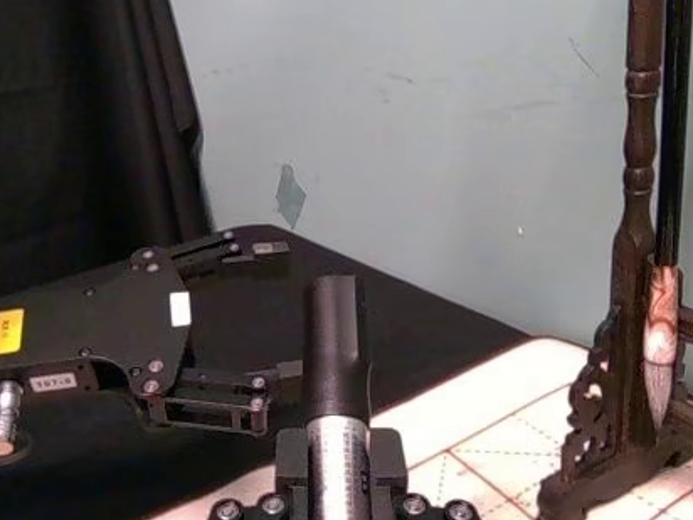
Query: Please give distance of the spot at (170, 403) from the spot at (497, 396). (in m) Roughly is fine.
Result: 0.24 m
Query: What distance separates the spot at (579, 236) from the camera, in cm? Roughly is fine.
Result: 46 cm
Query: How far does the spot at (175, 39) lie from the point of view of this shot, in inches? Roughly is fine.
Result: 32 in
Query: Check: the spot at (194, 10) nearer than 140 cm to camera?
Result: yes
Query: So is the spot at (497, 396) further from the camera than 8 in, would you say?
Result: yes
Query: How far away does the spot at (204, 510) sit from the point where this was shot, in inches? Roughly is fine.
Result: 14 in
